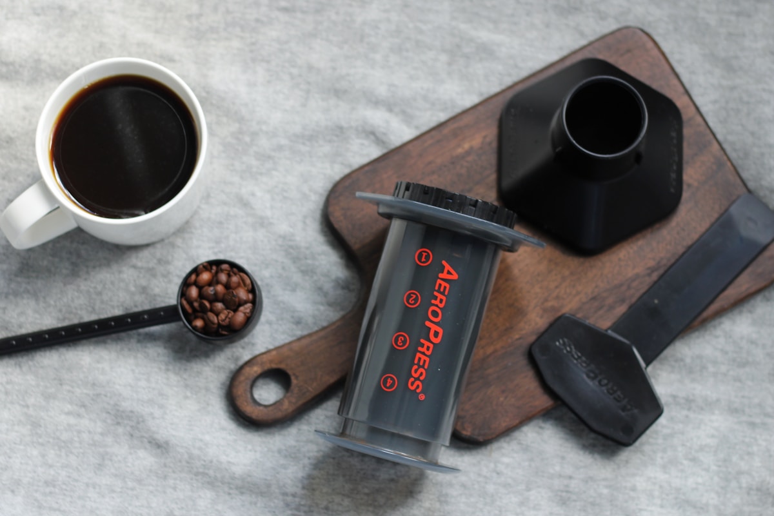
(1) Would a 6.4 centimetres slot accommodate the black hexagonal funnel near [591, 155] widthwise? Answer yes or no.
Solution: No.
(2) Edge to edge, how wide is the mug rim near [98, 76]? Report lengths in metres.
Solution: Just about 0.087 metres.
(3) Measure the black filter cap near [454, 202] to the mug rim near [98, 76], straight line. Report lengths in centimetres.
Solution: It comes to 20.4 centimetres.
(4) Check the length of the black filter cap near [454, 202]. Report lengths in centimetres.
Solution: It measures roughly 6.2 centimetres.
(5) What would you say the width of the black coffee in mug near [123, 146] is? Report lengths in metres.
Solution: Just about 0.075 metres.
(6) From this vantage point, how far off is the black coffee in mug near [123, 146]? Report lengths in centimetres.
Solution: 55.9 centimetres from the camera.
